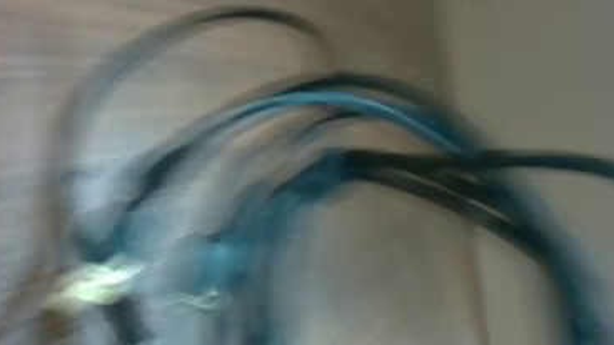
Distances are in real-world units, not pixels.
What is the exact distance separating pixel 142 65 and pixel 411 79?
484 millimetres

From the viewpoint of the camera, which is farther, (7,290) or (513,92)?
(513,92)

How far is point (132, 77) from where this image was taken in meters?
0.30

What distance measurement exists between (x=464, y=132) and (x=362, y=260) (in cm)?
45.4

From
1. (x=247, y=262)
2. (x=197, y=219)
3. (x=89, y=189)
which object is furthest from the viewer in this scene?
(x=247, y=262)

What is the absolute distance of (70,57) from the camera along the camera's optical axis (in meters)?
0.27

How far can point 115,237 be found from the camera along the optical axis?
0.28m

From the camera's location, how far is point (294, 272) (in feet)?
1.37

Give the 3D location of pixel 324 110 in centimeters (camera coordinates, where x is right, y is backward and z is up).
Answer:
(1.6, -49.4, 5.6)

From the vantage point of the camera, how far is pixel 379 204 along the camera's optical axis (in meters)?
0.58

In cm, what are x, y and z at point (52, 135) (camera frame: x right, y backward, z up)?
(-11.6, -25.2, 1.7)

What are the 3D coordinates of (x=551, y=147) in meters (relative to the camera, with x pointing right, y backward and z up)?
(0.386, -0.839, 0.039)

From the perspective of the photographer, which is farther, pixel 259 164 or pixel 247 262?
pixel 259 164

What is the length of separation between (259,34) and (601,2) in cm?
61.3

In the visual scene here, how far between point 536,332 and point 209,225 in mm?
754

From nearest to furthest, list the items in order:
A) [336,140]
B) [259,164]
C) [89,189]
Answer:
[89,189] → [259,164] → [336,140]

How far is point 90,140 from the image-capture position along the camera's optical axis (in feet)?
0.89

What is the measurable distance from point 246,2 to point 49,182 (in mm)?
215

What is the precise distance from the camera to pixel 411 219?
660 millimetres

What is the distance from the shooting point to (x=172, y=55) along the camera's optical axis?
1.079 ft

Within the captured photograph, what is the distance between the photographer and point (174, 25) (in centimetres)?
33.4

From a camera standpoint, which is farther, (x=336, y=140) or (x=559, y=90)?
(x=559, y=90)

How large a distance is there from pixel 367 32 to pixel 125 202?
15.69 inches
